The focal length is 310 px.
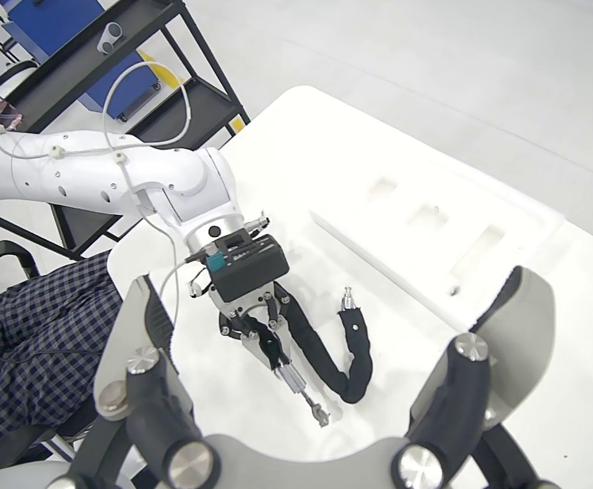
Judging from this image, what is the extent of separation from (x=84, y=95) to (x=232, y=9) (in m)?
1.150

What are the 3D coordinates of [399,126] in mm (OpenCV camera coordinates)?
(424, -490, 1244)

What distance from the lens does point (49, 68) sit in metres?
0.952

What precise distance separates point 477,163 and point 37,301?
1.392 meters

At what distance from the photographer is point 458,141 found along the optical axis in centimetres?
113.3

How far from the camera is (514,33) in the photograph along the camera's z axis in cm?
126.2

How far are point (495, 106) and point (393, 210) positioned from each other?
1063mm

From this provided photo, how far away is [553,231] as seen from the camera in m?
0.365

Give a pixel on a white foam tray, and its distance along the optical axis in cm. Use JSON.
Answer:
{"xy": [403, 245], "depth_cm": 43.2}

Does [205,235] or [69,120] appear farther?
[69,120]

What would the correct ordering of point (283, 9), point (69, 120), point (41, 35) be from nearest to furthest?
point (41, 35) < point (283, 9) < point (69, 120)

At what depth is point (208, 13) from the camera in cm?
223.9

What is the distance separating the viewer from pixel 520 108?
43.50 inches

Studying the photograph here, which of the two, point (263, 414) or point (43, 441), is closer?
point (263, 414)

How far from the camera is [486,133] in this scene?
3.639ft

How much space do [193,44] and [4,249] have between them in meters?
1.845

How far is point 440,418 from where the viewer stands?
0.064 meters

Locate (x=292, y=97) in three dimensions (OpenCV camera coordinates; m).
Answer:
(-0.009, -0.319, 0.672)
